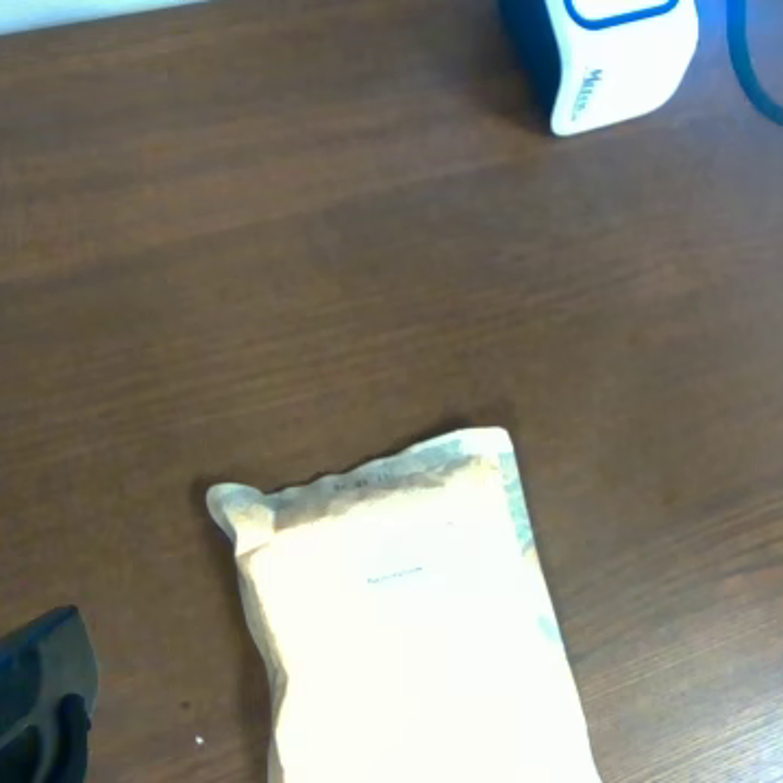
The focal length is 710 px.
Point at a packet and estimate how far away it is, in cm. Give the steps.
Pixel: (390, 573)
Edge pixels: (269, 665), (548, 600)
Span in pixels = √((548 − 269)² + (665 − 600)²) = 286 px
Real span ≈ 13.5 cm
Distance = focal length × real span / span in pixels = 710 × 13.5 / 286 = 33.5 cm
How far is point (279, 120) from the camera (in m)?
0.41
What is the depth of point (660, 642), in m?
0.36
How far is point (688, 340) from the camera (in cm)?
40.9
